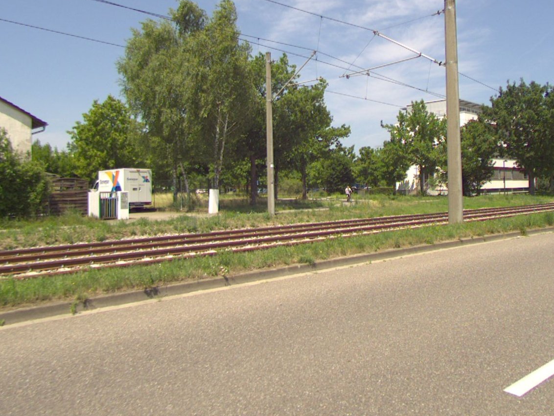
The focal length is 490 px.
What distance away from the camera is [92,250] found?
497 inches

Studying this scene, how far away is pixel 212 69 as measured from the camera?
25.6m

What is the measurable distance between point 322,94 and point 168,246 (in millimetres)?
22008

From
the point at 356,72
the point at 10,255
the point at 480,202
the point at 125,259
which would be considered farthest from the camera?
the point at 480,202

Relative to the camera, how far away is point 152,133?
107ft

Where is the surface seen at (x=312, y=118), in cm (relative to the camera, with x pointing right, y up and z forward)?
(258, 612, 3433)

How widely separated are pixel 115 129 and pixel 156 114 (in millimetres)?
27138

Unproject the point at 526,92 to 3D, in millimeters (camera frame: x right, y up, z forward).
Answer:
(28749, 12698, 54726)

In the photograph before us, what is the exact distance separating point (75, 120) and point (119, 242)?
44075 millimetres

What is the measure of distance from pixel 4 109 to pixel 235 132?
1320 cm

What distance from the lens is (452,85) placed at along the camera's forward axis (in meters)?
15.2

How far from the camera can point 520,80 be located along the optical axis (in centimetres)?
5382

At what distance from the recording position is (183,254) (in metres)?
12.4

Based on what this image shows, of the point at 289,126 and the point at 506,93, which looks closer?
the point at 289,126

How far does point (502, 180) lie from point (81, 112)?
6079 centimetres

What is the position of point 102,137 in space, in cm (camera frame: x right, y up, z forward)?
(-1918, 742, 5330)

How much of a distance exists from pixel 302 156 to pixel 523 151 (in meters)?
24.6

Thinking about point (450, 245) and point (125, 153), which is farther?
point (125, 153)

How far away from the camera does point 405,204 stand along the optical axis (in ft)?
103

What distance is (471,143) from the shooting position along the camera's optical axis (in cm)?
6033

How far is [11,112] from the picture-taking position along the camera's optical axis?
27.7 meters

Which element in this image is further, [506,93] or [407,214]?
[506,93]

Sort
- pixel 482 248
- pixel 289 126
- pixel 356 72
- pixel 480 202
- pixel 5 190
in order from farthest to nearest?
pixel 480 202, pixel 289 126, pixel 5 190, pixel 356 72, pixel 482 248
